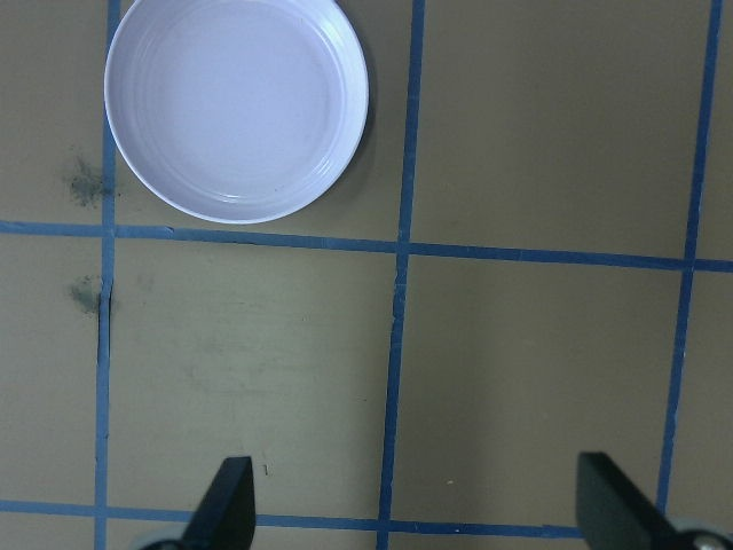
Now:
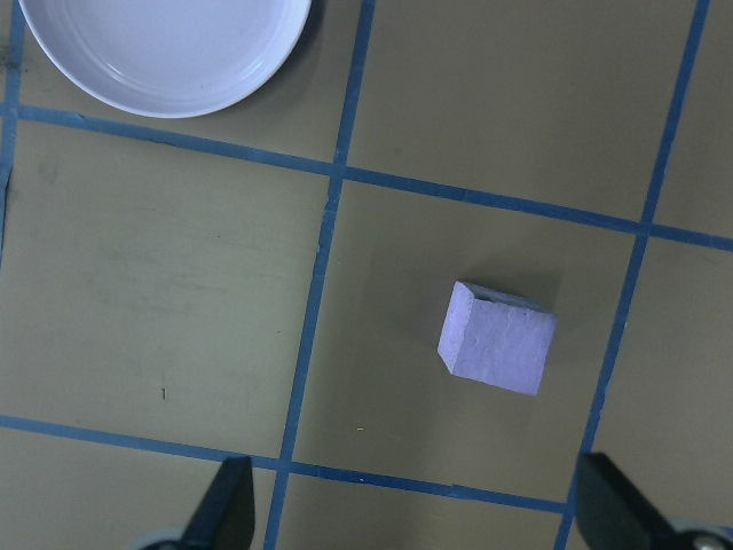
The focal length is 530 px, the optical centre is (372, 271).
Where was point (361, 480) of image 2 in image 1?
[456, 531]
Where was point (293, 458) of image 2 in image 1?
[391, 518]
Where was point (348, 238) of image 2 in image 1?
[419, 307]
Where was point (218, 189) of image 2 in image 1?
[297, 278]
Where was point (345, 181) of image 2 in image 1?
[410, 256]
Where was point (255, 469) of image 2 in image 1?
[357, 531]
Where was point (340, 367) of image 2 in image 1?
[425, 426]
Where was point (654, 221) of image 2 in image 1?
[697, 256]
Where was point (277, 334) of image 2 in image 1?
[364, 402]
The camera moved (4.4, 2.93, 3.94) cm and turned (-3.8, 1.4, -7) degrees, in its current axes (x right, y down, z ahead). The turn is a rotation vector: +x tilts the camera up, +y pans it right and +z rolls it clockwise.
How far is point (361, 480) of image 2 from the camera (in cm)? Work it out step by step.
Same point in image 1: (456, 531)
Lens distortion: small
Corrected for the turn = (456, 531) rotated by (3.8, -1.4, 7) degrees = (411, 495)
Parallax in x = 411 − 361 = 50 px
Pixels from centre = 411 − 372 = 39 px
Depth = (focal length × move right − pixels from centre × move ahead) / parallax = (530 × 4.4 − 39 × 3.94) / 50 = (2332 − 153.66) / 50 = 2178.34 / 50 = 43.6 cm
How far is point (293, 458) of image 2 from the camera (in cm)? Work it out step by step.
Same point in image 1: (391, 518)
Lens distortion: small
Corrected for the turn = (391, 518) rotated by (3.8, -1.4, 7) degrees = (350, 476)
Parallax in x = 350 − 293 = 57 px
Pixels from centre = 350 − 372 = -22 px
Depth = (focal length × move right − pixels from centre × move ahead) / parallax = (530 × 4.4 − (-22) × 3.94) / 57 = (2332 − (-86.68)) / 57 = 2418.68 / 57 = 42.4 cm
